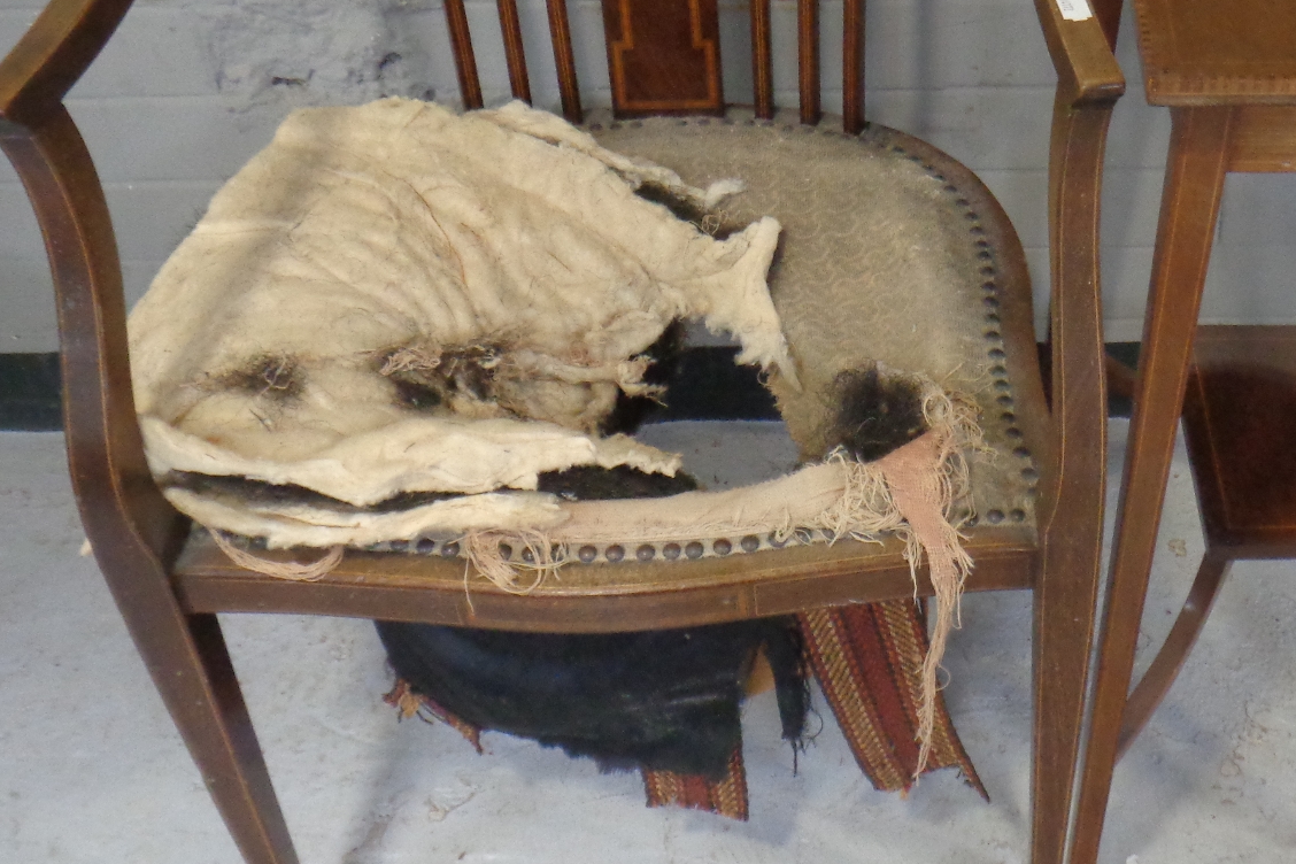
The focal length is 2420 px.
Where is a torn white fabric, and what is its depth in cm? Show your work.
Location: (430, 305)
Endpoints: (131, 355), (774, 245)
Size in pixels = √((774 − 131)² + (355 − 245)²) = 652 px
Physical size ≈ 43.6 cm
Distance from the camera = focal length × physical size / size in pixels = 2420 × 43.6 / 652 = 161.8 cm
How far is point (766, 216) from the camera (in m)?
1.695
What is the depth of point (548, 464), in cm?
149.9
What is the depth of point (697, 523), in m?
1.496
